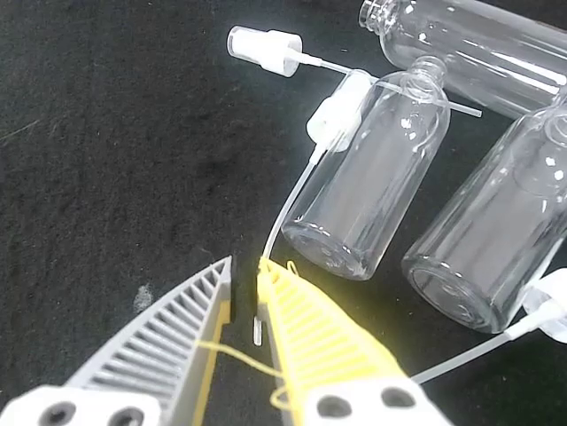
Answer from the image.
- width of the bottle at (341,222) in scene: 4.2 cm
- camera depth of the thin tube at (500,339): 16.1 cm
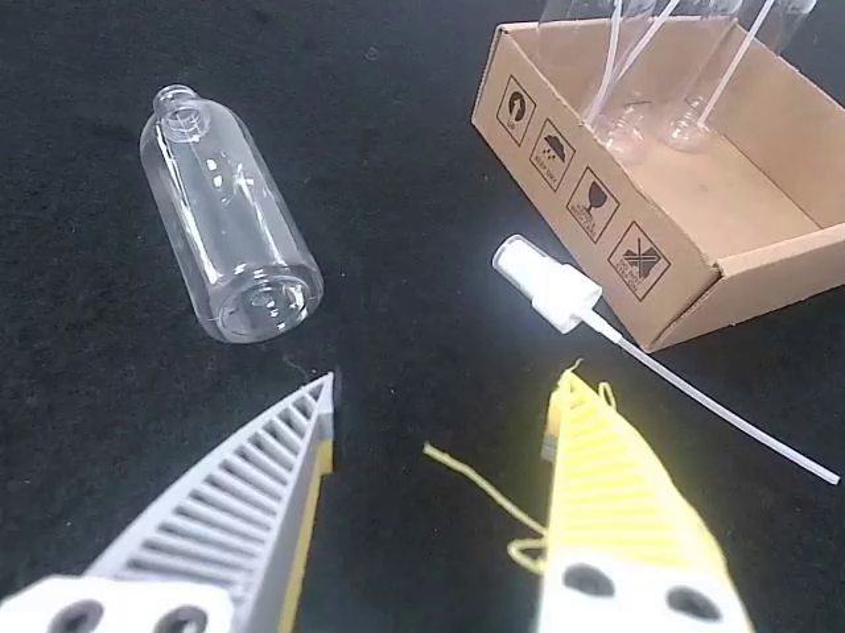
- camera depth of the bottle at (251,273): 19.1 cm
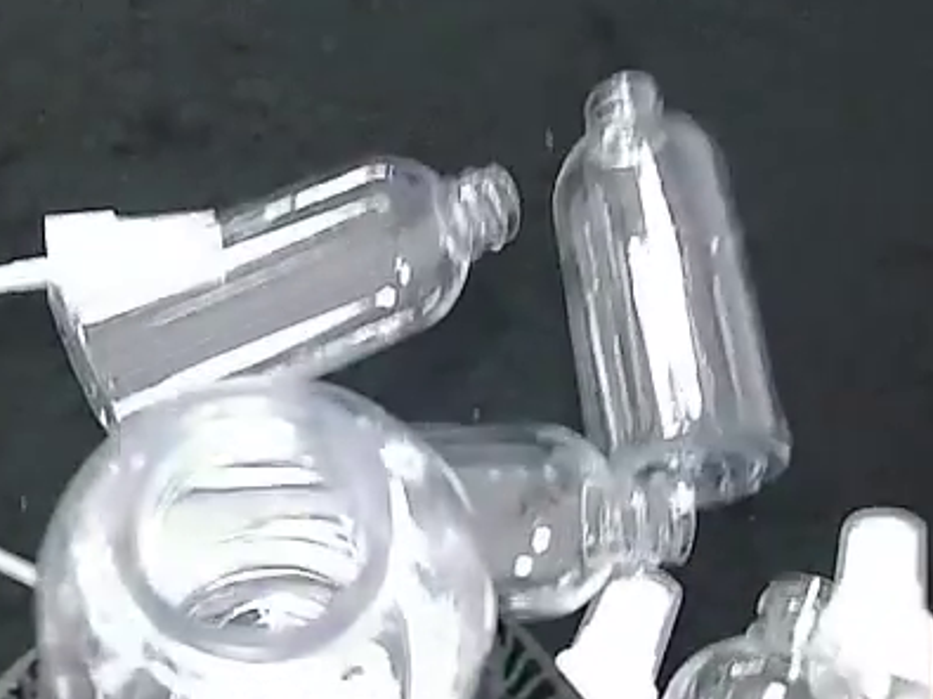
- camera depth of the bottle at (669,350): 22.8 cm
